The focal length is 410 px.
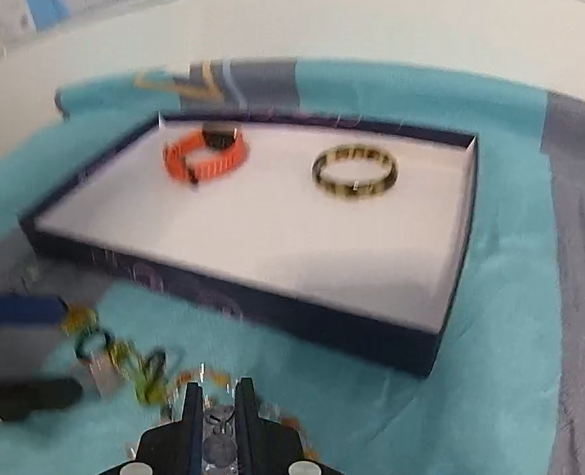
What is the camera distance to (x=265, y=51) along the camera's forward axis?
0.434 m

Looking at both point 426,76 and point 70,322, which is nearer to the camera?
point 70,322

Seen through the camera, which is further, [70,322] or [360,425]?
[70,322]

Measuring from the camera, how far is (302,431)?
153 millimetres

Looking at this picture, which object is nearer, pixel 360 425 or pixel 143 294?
pixel 360 425

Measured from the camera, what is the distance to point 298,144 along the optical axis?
335 millimetres

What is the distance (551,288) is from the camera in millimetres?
195

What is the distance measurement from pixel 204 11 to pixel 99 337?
15.71 inches

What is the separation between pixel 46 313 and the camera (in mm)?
183

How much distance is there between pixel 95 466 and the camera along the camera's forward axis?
0.142 meters

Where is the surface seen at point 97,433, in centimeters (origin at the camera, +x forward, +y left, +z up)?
(15.6, 8.7, -8.9)

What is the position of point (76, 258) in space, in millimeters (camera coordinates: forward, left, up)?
(250, 146, -12)

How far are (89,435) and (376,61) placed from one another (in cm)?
40.1

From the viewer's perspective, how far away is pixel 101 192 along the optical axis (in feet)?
1.048

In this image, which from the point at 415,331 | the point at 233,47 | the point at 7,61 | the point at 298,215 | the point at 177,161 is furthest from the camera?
the point at 7,61

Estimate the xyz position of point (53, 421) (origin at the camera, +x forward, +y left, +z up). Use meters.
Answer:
(0.161, 0.116, -0.090)

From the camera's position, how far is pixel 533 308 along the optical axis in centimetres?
18.7

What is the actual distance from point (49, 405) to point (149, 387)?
0.167 ft

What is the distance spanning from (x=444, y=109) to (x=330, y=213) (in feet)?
0.635

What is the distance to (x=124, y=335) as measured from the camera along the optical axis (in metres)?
0.204

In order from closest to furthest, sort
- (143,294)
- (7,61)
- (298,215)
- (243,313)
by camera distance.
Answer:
(243,313) → (143,294) → (298,215) → (7,61)

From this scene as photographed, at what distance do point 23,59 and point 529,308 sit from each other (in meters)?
0.840
